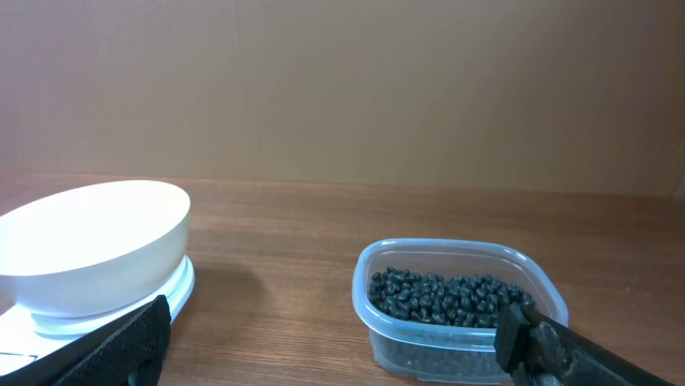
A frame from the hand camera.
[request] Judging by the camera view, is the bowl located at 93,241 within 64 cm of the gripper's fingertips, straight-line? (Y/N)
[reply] Y
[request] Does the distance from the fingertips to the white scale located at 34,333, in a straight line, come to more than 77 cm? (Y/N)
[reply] N
